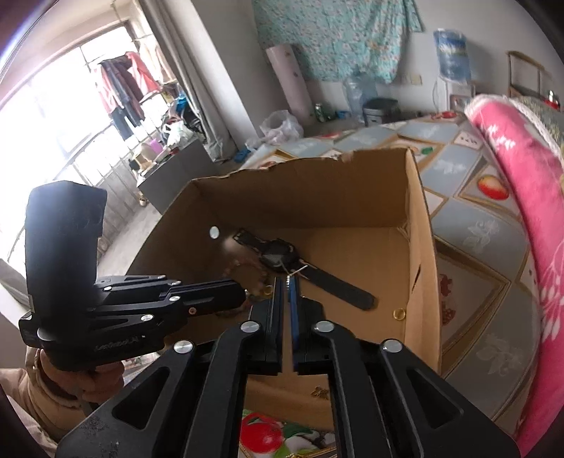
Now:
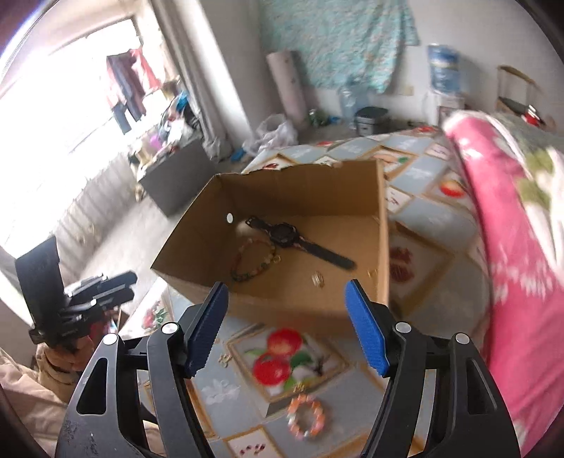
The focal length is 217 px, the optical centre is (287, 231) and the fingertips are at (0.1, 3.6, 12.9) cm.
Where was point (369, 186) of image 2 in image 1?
[392, 184]
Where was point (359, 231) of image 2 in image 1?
[380, 250]
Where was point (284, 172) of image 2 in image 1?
[274, 171]
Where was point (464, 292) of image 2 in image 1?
[515, 334]
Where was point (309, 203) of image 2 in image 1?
[311, 211]
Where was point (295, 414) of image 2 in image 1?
out of view
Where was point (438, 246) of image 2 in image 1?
[484, 269]
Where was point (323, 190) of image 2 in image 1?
[330, 194]
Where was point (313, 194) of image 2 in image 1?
[316, 199]
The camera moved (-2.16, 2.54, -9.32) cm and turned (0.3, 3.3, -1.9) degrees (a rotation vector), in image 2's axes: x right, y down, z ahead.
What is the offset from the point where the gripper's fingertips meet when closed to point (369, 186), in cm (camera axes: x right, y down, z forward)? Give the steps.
In image 1: (392, 184)
Lens distortion: too large to triangulate
Depth ≈ 30.5 cm
Right of the camera ≈ 12.2 cm
Down from the camera ≈ -6.7 cm
Offset = (right, down, depth) - fingertips = (12.2, -6.7, 30.5) - (0.1, 3.6, 12.9) = (12.1, -10.3, 17.6) cm
Between the fingers? no
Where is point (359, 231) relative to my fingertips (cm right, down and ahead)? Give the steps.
In image 1: (380, 250)
Lens distortion: small
Without the rotation = (380, 250) rotated by (-0.3, -3.3, 1.9) degrees = (365, 254)
Disparity in y = 254 - 231 = 23 px
Pixels from centre = 254 - 231 = 23 px
Depth = (focal length * move down - pixels from centre * move ahead) / disparity = (217 * 2.54 - 23 * (-9.32)) / 23 = (551.18 - (-214.36)) / 23 = 765.54 / 23 = 33.3 cm
Right of the camera ≈ 11.4 cm
Down from the camera ≈ 0.1 cm
Offset = (right, down, depth) - fingertips = (11.4, 0.1, 33.3) - (0.1, 3.6, 12.9) = (11.3, -3.5, 20.4) cm
Between the fingers? no
